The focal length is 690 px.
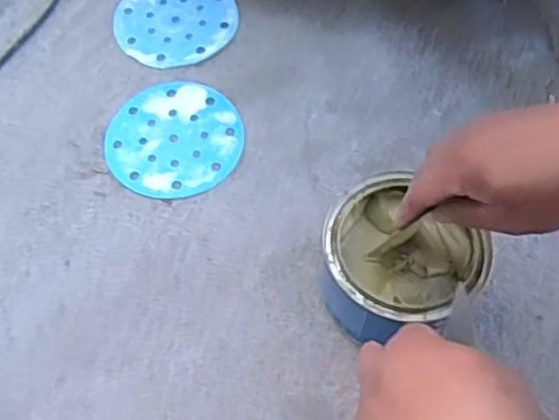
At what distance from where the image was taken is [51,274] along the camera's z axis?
2.120 feet

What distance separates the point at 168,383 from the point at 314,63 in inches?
15.39

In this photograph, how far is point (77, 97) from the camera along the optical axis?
0.758 m

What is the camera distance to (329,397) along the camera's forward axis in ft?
1.931

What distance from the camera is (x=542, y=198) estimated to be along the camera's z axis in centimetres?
42.1

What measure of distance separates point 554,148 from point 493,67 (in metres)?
0.386

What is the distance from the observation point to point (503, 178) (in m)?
0.421

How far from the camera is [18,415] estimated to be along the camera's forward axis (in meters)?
0.580

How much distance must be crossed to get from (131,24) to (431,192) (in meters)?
0.488

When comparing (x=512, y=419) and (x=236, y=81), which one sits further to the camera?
(x=236, y=81)

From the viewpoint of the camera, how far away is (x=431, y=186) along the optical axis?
1.495 ft

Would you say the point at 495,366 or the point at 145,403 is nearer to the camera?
the point at 495,366

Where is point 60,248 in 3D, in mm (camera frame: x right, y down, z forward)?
(-214, 38, 661)

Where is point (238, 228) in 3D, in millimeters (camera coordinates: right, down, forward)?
(-40, 18, 668)

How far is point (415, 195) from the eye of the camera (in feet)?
1.548

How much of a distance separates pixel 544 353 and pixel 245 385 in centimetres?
25.9

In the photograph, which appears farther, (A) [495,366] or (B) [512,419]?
(A) [495,366]

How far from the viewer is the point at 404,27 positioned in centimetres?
80.6

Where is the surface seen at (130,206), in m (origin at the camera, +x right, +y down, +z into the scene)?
(-0.151, -0.003, 0.686)

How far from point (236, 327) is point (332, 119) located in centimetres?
25.3

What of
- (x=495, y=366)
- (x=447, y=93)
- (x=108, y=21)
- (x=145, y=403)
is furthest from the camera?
(x=108, y=21)

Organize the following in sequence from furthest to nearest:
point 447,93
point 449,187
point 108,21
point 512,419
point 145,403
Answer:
point 108,21 > point 447,93 > point 145,403 > point 449,187 > point 512,419

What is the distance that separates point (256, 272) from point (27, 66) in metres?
0.375
